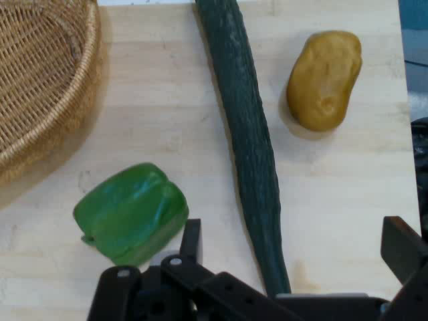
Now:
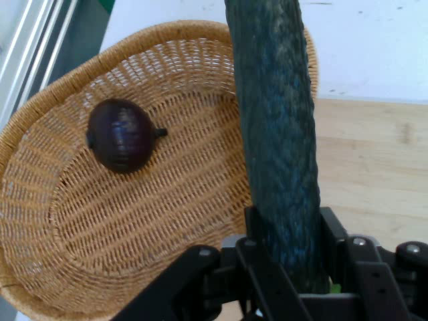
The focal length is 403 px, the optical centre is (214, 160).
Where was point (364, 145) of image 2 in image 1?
[174, 45]
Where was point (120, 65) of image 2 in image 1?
out of view
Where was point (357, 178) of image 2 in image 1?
[168, 77]
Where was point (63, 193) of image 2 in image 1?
out of view
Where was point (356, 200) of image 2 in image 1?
[168, 98]
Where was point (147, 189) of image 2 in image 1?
out of view
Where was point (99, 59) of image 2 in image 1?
out of view
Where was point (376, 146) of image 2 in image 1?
[185, 45]
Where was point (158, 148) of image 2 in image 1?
out of view
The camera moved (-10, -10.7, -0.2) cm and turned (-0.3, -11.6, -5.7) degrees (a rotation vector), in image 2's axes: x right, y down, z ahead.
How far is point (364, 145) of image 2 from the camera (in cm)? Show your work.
Same point in image 1: (174, 45)
Lens distortion: small
Corrected for the turn = (174, 45) rotated by (0.3, 11.6, 5.7) degrees = (268, 43)
Parallax in y = 43 - 145 = -102 px
Pixels from centre = 43 - 160 = -117 px
Depth = (focal length * move down - pixels from centre * move ahead) / parallax = (403 * (-10.7) - (-117) * (-0.2)) / (-102) = (-4312.1 - 23.4) / (-102) = -4335.5 / (-102) = 42.5 cm
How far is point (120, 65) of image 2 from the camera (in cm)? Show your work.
Same point in image 1: out of view, so can't triangulate
Depth: about 48.1 cm
